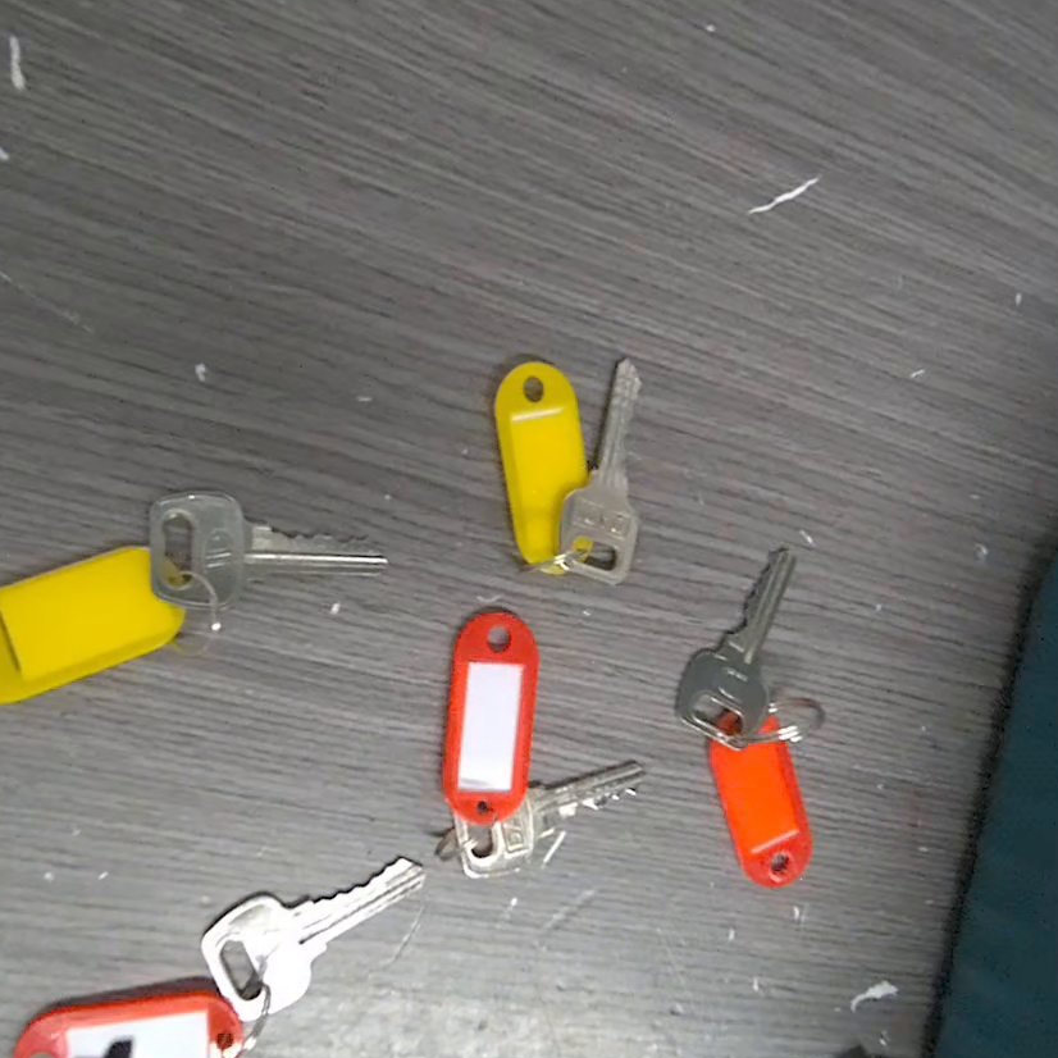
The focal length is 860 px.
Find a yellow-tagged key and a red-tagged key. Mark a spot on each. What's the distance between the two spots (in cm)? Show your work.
Yellow-tagged key: pixel (77, 619), depth ≈ 18.4 cm
Red-tagged key: pixel (496, 662), depth ≈ 21.2 cm
Gap in the image plane ≈ 9.2 cm
Depth gap = 21.2 − 18.4 = 2.8 cm
Total distance = √(gap in the image plane² + depth gap²) = √(9.2² + 2.8²) = 9.6 cm
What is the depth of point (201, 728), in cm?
19.8
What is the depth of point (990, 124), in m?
0.249
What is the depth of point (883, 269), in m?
0.241
